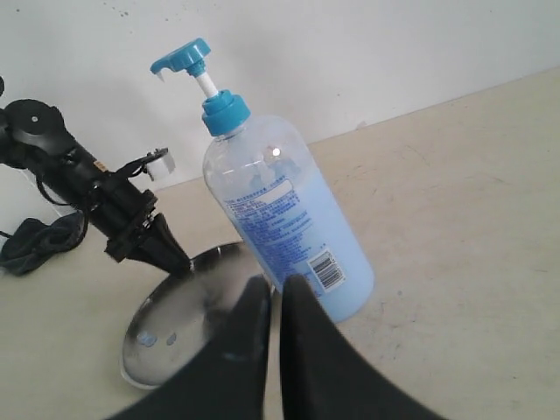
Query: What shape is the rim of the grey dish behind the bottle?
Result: Round or oval
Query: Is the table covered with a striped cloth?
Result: No, the tabletop is bare.
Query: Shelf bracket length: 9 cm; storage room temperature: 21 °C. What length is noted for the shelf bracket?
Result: 9 cm
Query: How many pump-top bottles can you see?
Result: There is one pump-top bottle.
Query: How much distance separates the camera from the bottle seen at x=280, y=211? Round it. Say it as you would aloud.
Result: thirty-three centimetres
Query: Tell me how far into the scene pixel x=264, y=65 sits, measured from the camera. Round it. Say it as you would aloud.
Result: sixty-eight centimetres
